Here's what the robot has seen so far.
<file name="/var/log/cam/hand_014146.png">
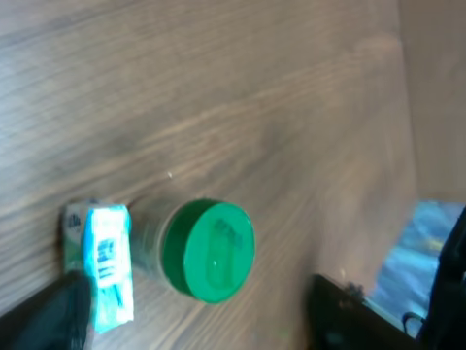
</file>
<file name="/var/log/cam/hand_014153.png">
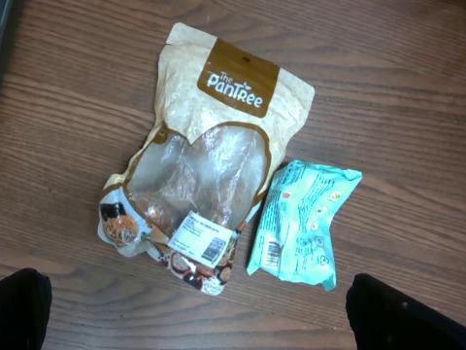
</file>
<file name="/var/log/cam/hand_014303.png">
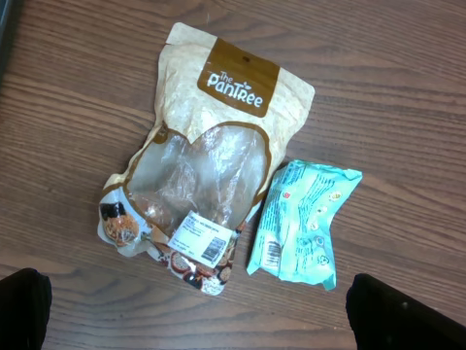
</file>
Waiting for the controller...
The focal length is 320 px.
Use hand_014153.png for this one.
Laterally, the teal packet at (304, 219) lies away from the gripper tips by 4 inches right.
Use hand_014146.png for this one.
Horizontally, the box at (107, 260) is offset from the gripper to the left.
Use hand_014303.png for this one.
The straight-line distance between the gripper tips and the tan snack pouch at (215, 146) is 8 inches.
